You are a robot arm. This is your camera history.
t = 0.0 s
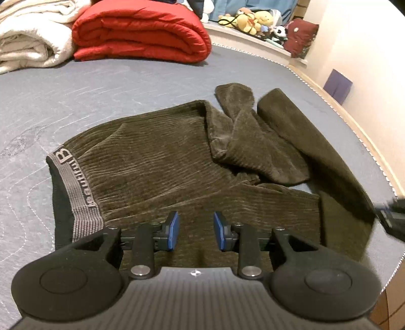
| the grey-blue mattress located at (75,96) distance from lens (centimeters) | 40.4 |
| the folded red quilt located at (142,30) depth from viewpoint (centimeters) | 54.0 |
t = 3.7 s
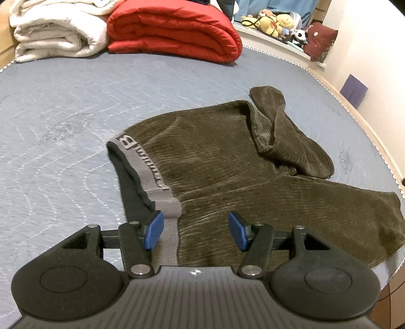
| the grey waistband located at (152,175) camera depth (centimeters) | 27.8 |
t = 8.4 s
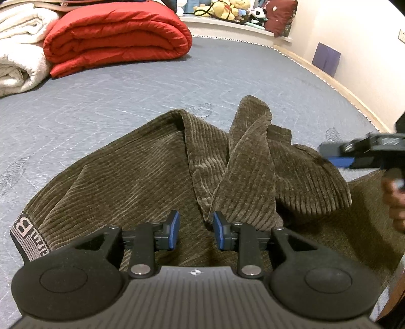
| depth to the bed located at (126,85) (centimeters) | 47.9 |
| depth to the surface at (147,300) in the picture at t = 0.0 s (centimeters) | 4.6 |
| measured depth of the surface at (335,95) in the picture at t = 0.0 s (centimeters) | 105.3 |
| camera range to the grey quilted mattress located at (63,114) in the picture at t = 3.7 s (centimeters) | 35.0 |
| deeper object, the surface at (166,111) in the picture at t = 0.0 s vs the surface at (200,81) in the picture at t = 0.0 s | surface at (200,81) in the picture at t = 0.0 s |
